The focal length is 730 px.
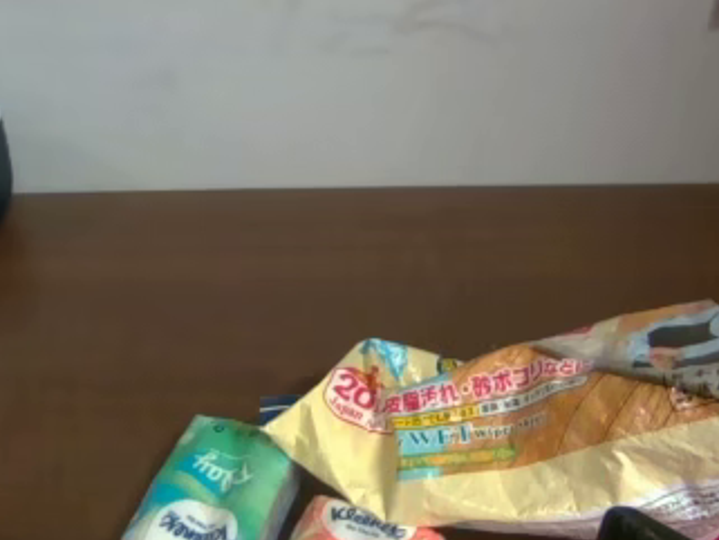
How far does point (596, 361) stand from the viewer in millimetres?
261

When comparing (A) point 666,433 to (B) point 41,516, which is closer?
(A) point 666,433

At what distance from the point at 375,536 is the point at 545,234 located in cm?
34.6

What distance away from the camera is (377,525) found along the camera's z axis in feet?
0.91

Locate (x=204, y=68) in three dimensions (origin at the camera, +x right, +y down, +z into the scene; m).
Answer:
(-0.124, -0.161, 0.569)

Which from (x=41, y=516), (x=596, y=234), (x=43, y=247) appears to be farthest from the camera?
(x=596, y=234)

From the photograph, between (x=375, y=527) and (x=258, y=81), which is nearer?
(x=375, y=527)

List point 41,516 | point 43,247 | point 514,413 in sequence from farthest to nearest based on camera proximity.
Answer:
point 43,247 > point 41,516 > point 514,413

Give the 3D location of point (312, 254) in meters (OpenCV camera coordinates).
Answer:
(-0.035, -0.011, 0.526)

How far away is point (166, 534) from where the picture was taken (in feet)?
0.88

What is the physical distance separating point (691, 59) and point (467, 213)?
0.679 feet

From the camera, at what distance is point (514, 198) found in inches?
24.60

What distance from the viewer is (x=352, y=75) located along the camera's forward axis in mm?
585

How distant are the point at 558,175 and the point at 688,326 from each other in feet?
1.26

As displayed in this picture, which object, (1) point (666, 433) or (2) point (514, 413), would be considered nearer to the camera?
(1) point (666, 433)

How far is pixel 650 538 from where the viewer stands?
3.50 inches

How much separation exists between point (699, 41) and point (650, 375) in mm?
446

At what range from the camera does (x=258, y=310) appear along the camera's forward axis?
1.494ft

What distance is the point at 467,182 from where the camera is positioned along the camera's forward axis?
643 millimetres

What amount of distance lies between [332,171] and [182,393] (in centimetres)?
29.7

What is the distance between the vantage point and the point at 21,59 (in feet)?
1.80

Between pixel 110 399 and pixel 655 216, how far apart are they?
1.440 ft

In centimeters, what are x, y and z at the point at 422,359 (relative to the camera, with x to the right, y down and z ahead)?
(2.8, 4.2, 35.1)
